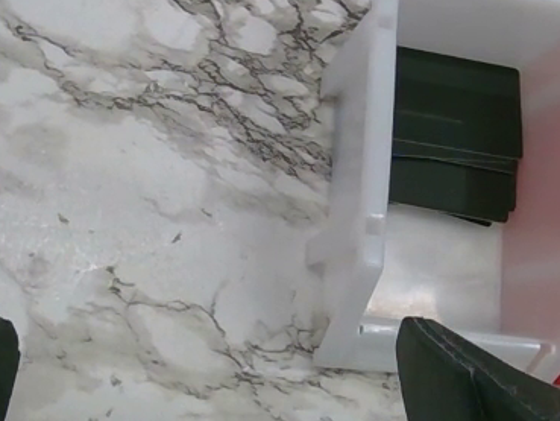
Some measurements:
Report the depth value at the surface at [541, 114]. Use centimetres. 34.8 centimetres
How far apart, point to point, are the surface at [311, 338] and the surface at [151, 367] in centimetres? 8.1 centimetres
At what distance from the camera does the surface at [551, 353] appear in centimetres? 30.8 centimetres
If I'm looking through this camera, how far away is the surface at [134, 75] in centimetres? 33.5 centimetres
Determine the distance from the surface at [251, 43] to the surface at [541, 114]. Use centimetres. 15.5 centimetres
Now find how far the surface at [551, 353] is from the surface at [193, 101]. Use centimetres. 21.2 centimetres
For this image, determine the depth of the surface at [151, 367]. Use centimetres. 30.8 centimetres
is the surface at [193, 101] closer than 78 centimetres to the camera Yes
